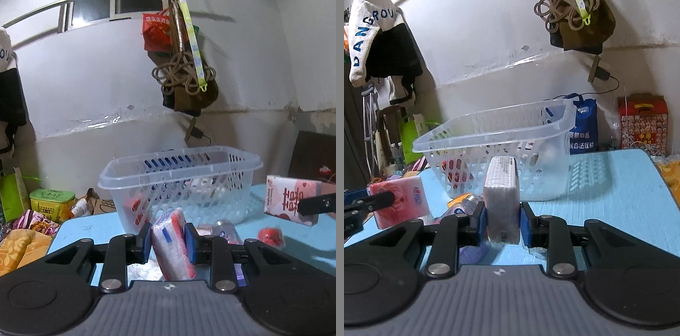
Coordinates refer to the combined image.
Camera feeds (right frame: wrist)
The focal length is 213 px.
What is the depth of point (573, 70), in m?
0.941
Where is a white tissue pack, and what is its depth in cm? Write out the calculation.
Location: (502, 191)
Endpoints: (483, 200), (519, 200)
Size in pixels = 519 − 483 = 36 px
Real size ≈ 2.1 cm
Depth = focal length × real size / size in pixels = 213 × 2.1 / 36 = 12.4 cm
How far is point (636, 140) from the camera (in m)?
0.909
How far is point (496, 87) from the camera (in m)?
1.126
